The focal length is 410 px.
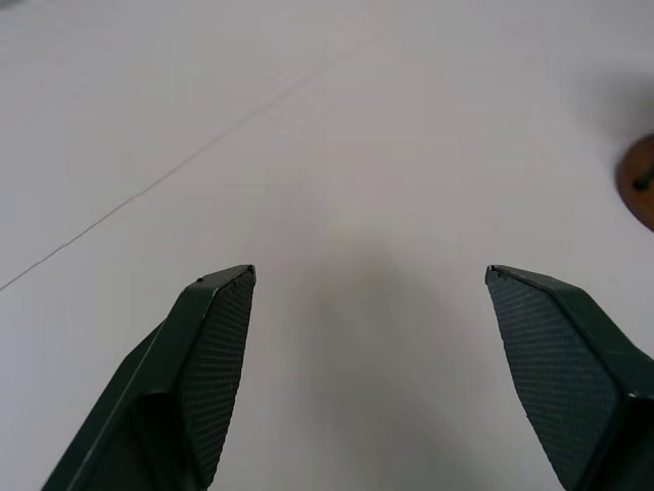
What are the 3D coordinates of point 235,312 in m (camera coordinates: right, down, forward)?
(-0.020, 0.014, 0.086)

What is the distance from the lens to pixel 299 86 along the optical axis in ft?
1.265

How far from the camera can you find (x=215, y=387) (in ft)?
0.233

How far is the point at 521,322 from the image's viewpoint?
84mm

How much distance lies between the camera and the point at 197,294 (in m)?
0.074

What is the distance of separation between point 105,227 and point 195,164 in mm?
88

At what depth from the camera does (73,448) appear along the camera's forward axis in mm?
55

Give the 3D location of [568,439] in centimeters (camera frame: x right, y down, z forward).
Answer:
(4.1, 3.3, 6.7)

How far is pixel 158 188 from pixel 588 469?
1.091 ft

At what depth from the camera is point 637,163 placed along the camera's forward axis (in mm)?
288

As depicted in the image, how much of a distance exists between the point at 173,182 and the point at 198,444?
29.9cm

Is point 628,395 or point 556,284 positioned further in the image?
point 556,284

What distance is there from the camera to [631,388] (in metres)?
0.057

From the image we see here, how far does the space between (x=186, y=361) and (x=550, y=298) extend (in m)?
0.064

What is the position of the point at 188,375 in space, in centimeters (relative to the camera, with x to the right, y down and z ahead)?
(-2.1, 2.0, 6.1)

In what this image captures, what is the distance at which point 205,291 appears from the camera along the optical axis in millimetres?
75

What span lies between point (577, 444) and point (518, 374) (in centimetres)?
2.1

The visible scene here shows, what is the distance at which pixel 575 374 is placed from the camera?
0.066 m
